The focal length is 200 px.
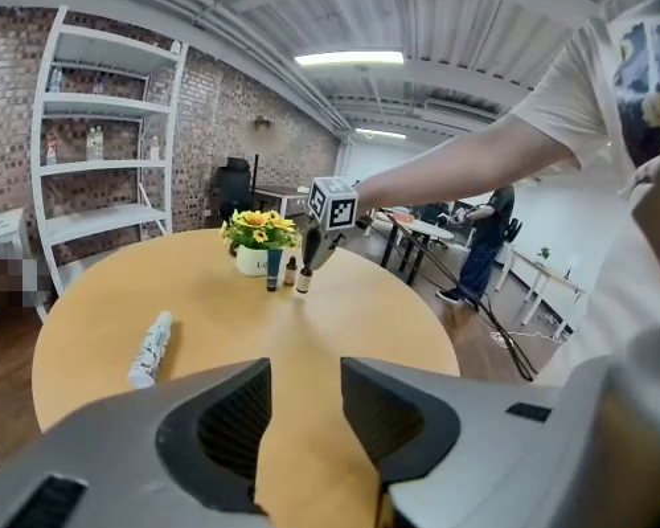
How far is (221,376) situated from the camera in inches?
2.99

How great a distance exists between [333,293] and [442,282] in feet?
9.91

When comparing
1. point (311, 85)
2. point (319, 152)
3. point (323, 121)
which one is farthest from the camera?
point (319, 152)

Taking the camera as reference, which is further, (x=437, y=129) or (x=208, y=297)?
(x=437, y=129)

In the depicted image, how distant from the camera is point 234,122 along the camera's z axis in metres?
2.21

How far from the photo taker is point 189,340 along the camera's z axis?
0.937 feet

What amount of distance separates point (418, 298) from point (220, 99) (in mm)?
3006

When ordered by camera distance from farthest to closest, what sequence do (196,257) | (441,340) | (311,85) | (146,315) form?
(311,85)
(196,257)
(441,340)
(146,315)

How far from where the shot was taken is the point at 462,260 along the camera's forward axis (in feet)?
14.97

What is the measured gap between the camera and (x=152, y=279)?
0.38 metres

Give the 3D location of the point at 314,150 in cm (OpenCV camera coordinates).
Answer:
(-34.4, -285.6, 456.2)

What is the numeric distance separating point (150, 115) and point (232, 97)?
54.55 inches

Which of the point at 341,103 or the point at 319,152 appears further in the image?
the point at 319,152

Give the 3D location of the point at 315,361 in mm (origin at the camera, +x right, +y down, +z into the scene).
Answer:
(-22, 171, 329)

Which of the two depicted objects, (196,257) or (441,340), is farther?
(196,257)

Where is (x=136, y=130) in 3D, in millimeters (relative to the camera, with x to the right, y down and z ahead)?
(-1794, -1277, 1131)

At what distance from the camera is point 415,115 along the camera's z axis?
357.1 cm

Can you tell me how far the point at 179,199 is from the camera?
74.79 inches

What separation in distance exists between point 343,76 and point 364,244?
9.836 ft

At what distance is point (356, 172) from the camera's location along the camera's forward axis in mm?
5610

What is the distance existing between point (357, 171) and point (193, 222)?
4811 mm

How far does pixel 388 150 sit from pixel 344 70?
3093 millimetres

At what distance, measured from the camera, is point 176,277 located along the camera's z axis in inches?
16.71
